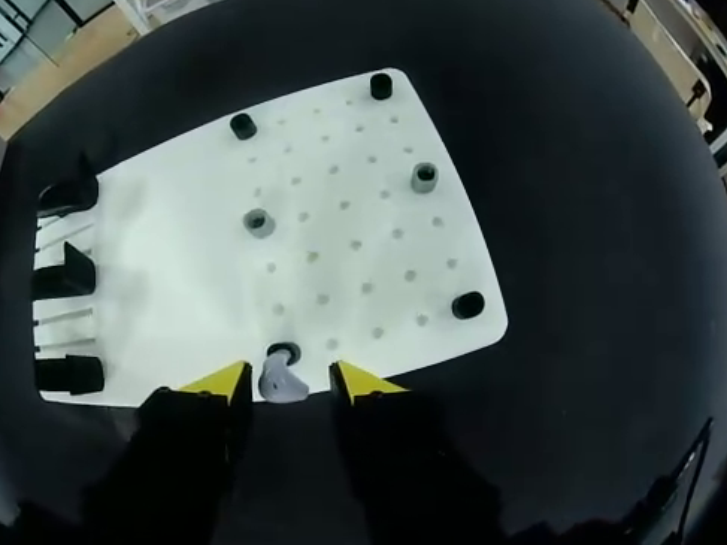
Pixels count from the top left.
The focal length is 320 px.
How much distance separates the camera from the lavender-grey earbud located at x=278, y=375 in inches? Approximately 3.7 inches.
What depth does the camera see the spot at x=91, y=54 at in inches? Approximately 49.3 inches.
Taking depth into account, what's the distance between the lavender-grey earbud located at x=278, y=375 and the spot at x=91, y=54 in inches? Approximately 110.4 inches.
For this image, determine the depth of the spot at x=194, y=63. I need it in inches. Approximately 7.0 inches.
How far back from the lens is the spot at x=120, y=290 in inches? Approximately 5.5 inches.
depth of the spot at x=378, y=169
I need it in inches. Approximately 5.8 inches.
